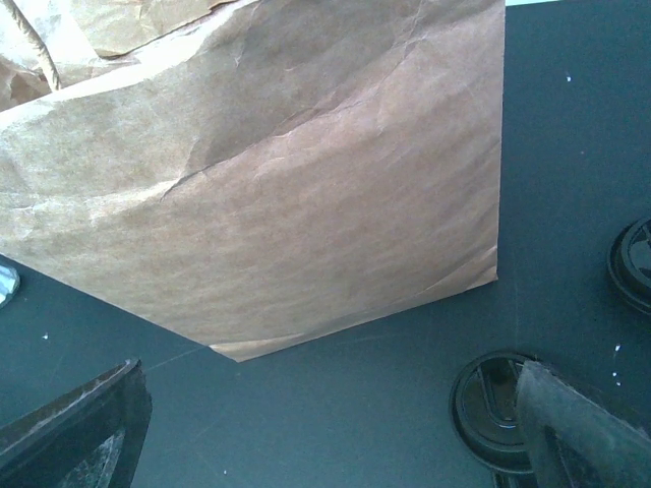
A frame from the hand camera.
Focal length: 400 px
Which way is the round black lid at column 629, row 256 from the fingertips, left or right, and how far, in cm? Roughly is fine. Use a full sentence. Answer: The left/right gap between the gripper fingers and the round black lid at column 629, row 256 measures 23 centimetres to the right.
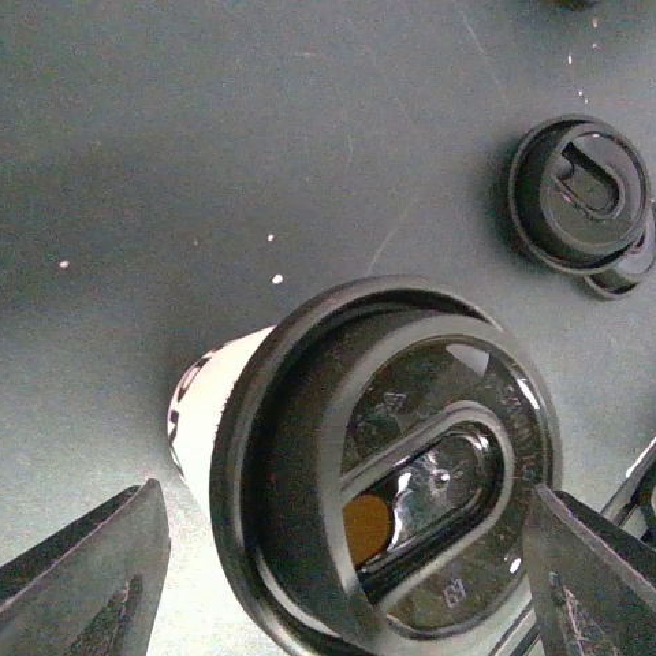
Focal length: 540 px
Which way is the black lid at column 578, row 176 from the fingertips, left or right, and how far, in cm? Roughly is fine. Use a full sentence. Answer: The left/right gap between the gripper fingers and the black lid at column 578, row 176 measures 12 centimetres to the right.
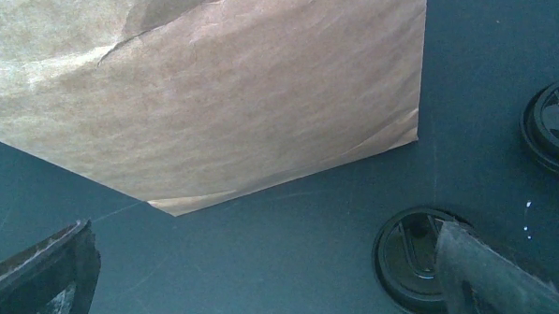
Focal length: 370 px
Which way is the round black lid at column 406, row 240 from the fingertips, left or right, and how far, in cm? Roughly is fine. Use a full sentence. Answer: The left/right gap between the gripper fingers and the round black lid at column 406, row 240 measures 11 centimetres to the right.
